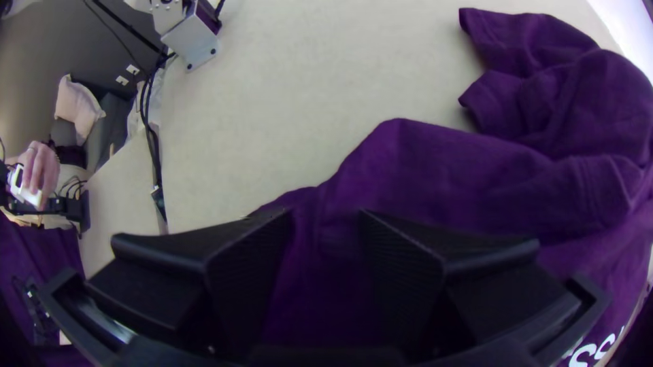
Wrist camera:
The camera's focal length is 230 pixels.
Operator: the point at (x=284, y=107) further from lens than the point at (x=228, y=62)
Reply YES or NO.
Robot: NO.
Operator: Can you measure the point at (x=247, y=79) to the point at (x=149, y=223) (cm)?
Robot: 20.8 cm.
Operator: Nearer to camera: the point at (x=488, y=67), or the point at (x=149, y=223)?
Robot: The point at (x=488, y=67).
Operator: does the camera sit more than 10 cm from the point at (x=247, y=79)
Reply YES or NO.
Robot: YES.
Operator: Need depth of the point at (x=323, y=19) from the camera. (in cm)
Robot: 21.7 cm.
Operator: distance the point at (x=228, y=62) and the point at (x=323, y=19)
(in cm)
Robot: 11.7 cm.
